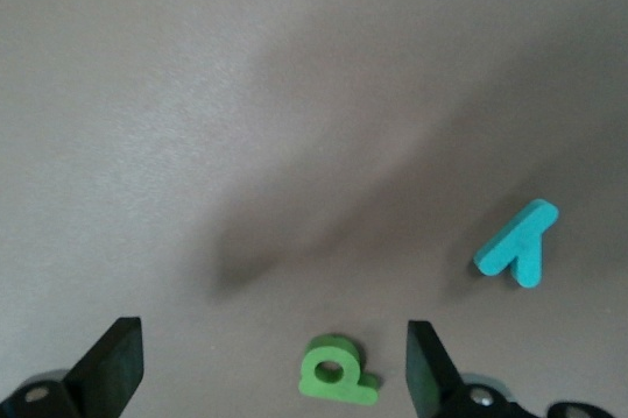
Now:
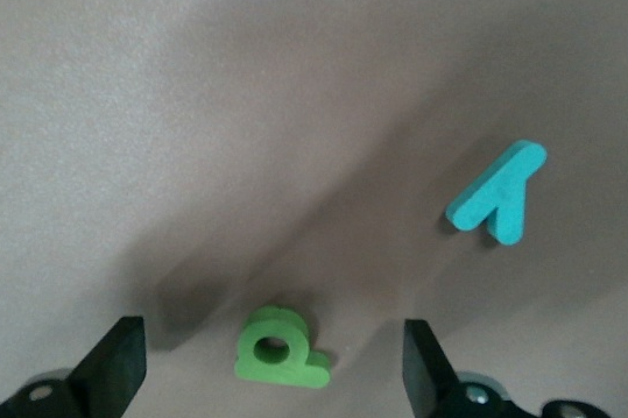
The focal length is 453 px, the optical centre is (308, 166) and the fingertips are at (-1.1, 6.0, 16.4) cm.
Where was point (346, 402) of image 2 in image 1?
out of view
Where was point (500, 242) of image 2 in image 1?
[521, 286]
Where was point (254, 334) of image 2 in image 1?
[314, 358]
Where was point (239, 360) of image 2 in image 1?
[302, 379]
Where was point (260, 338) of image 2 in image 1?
[319, 361]
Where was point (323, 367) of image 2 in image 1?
[372, 387]
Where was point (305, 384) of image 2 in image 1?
[358, 402]
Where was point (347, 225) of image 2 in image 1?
[391, 268]
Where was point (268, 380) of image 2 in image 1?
[327, 397]
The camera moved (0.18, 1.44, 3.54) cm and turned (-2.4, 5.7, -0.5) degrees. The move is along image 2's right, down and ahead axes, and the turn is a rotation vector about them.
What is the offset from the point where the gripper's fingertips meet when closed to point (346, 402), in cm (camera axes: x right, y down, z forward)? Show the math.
Same point in image 1: out of view, so can't triangulate
Depth ~ 16.3 cm
Right of the camera = (x - centre x) * depth / focal length = (346 - 308) * 16.3 / 453 = 1.4 cm
Down from the camera = (y - centre y) * depth / focal length = (402 - 166) * 16.3 / 453 = 8.5 cm
Offset = (right, down, depth) - fingertips = (1.4, 8.5, 16.3) - (-1.1, 6.0, 16.4) = (2.5, 2.5, -0.1) cm
Would the fingertips close on that exact spot? no
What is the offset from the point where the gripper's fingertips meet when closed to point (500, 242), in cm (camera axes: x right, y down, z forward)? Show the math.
Same point in image 1: (521, 286)
Lens distortion: small
Corrected for the turn = (521, 286) rotated by (2.4, -5.7, 0.5) degrees = (466, 263)
Shift in x = 466 - 500 = -34 px
Pixels from centre = 466 - 308 = 158 px
Depth = (focal length * move right - pixels from centre * move ahead) / shift = (453 * 0.18 - 158 * 3.54) / (-34) = (81.54 - 559.32) / (-34) = -477.78 / (-34) = 14.1 cm
Right of the camera = (x - centre x) * depth / focal length = (500 - 308) * 14.1 / 453 = 6.0 cm
Down from the camera = (y - centre y) * depth / focal length = (242 - 166) * 14.1 / 453 = 2.4 cm
Offset = (right, down, depth) - fingertips = (6.0, 2.4, 14.1) - (-1.1, 6.0, 16.4) = (7.1, -3.6, -2.3) cm
Would the fingertips close on that exact spot? no
